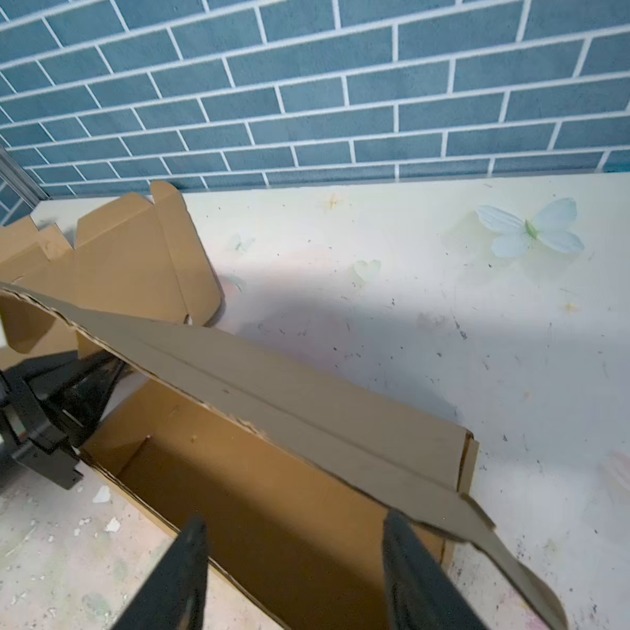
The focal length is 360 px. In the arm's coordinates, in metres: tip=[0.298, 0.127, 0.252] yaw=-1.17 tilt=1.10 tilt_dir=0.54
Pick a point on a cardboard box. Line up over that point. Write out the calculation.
Cardboard box: at (246, 490)
Going straight down, the gripper lands at: (363, 577)
Gap right in the picture ≈ -0.098 m
Gap up in the picture ≈ 0.064 m
Picture right, in the arm's axes = (cos(yaw), sin(yaw)) = (cos(-1.17), sin(-1.17)) = (0.390, -0.921)
Picture up, in the arm's axes = (-sin(yaw), cos(yaw)) = (0.921, 0.390)
Move = gap right × picture right + gap up × picture up = -0.098 × (0.390, -0.921) + 0.064 × (0.921, 0.390) = (0.021, 0.115) m
Goal = tip + move = (0.298, 0.127) + (0.021, 0.115) = (0.319, 0.242) m
Distance to move = √(0.021² + 0.115²) = 0.117 m
Lined up before the move (within 0.02 m)? 0.117 ≥ 0.02, so no
